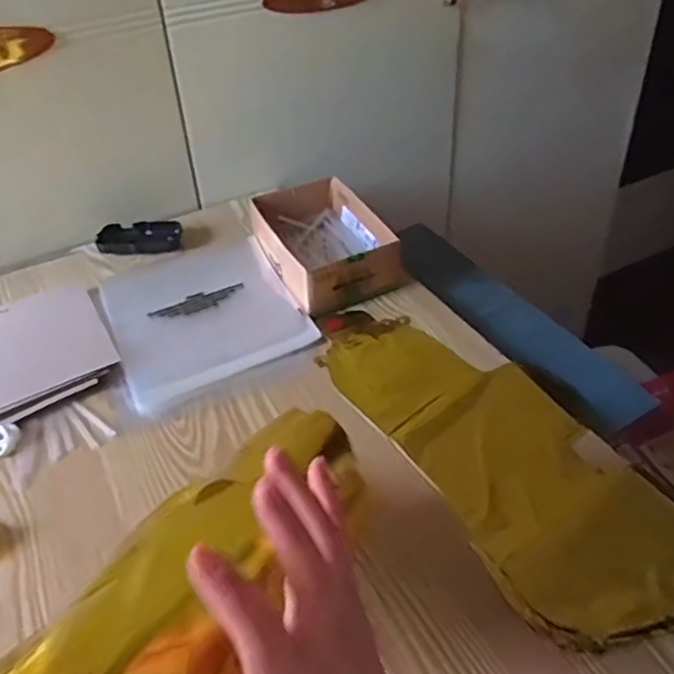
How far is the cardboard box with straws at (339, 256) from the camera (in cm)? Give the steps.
Opposite edges: (303, 184), (352, 306)
Physical size ≈ 16.2 cm
Apparent size = √((352 − 303)² + (306 − 184)²) = 131 px
Focal length ≈ 640 px
Depth = focal length × physical size ÷ apparent size = 640 × 16.2 ÷ 131 = 79.1 cm
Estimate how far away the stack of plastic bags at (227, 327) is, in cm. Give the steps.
Opposite edges: (132, 403), (314, 323)
Physical size ≈ 22.8 cm
Apparent size = √((314 − 132)² + (403 − 323)²) = 199 px
Depth = focal length × physical size ÷ apparent size = 640 × 22.8 ÷ 199 = 73.3 cm
